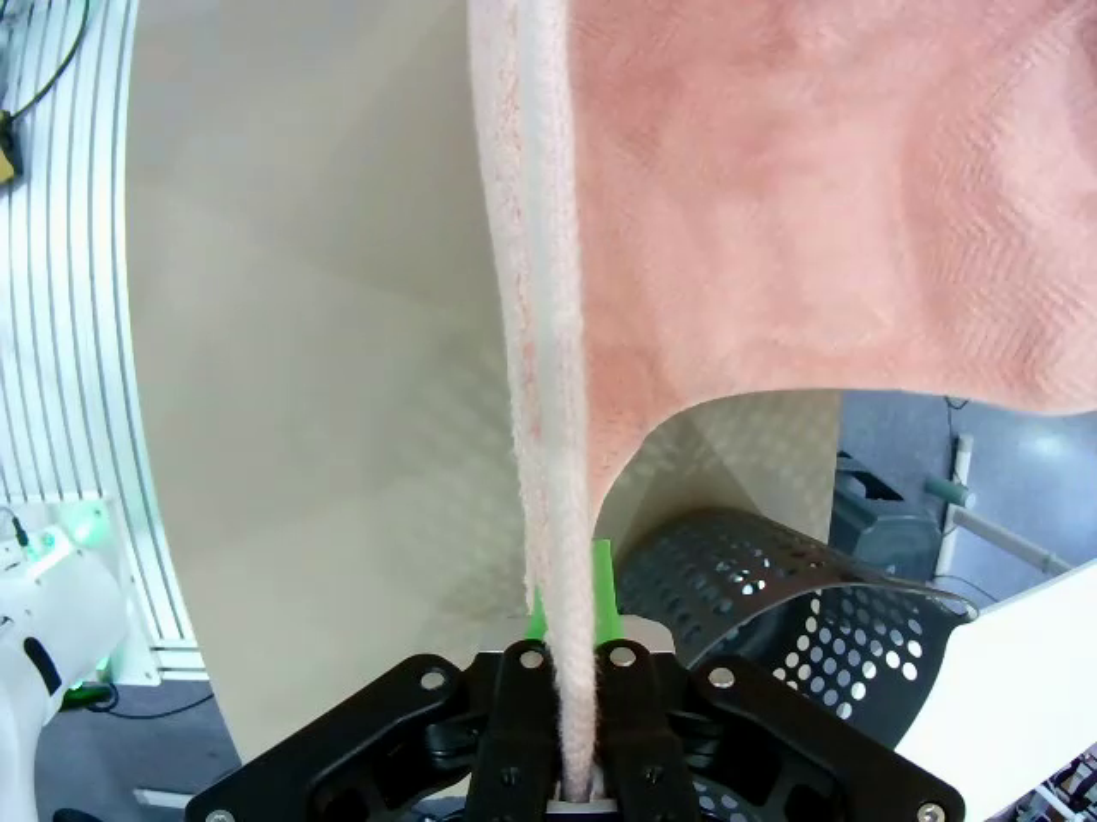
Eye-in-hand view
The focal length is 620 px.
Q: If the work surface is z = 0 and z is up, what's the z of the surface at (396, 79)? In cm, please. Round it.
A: 0 centimeters
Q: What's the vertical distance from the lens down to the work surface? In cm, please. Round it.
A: 46 centimeters
